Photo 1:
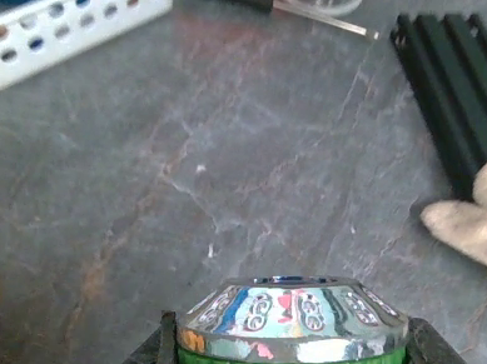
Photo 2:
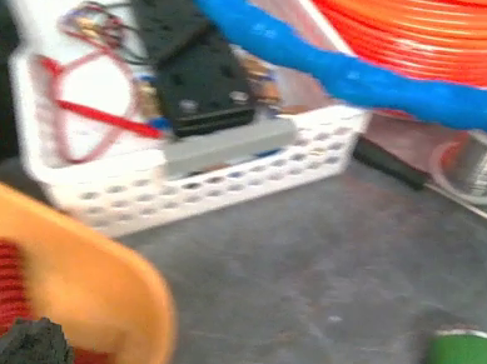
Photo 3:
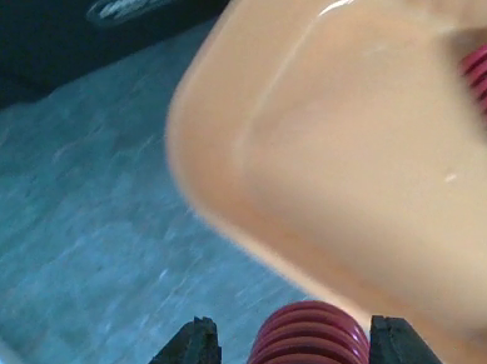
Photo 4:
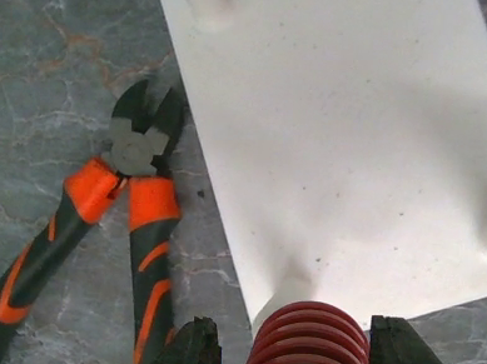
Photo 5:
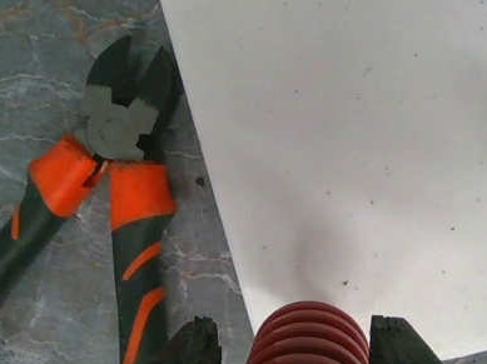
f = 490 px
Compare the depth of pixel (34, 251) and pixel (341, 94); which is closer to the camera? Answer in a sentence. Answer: Pixel (341, 94) is closer to the camera.
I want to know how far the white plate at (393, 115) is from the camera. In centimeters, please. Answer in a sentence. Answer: The camera is 14.5 cm from the white plate at (393, 115).
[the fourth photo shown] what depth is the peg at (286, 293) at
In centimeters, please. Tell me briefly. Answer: Roughly 18.7 cm from the viewpoint.
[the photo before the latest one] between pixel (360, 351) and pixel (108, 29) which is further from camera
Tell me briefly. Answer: Looks like pixel (108, 29).
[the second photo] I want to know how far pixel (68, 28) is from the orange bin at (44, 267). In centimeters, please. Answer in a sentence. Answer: It comes to 26.4 cm.
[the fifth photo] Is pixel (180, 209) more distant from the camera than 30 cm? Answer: no
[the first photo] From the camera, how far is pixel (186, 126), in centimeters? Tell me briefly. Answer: Estimated at 27.4 cm.
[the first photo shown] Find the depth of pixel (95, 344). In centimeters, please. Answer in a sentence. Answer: I'd say 21.2 cm.
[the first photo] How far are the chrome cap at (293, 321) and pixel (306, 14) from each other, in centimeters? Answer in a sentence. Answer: They're about 29.0 cm apart.
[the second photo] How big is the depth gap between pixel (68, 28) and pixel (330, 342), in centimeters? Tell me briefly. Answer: 19.4 cm, approximately.
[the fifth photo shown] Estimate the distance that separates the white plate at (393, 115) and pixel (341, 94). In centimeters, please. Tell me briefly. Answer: Estimated: 1.7 cm.
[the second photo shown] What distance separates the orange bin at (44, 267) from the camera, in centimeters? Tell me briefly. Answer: Somewhere near 31.2 cm.
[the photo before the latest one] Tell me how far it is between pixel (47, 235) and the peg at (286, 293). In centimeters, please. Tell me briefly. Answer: approx 10.1 cm
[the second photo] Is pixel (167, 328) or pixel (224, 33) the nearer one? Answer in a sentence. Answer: Pixel (167, 328) sits closer.
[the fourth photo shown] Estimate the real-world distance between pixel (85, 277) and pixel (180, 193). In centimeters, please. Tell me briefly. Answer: Just about 5.7 cm.
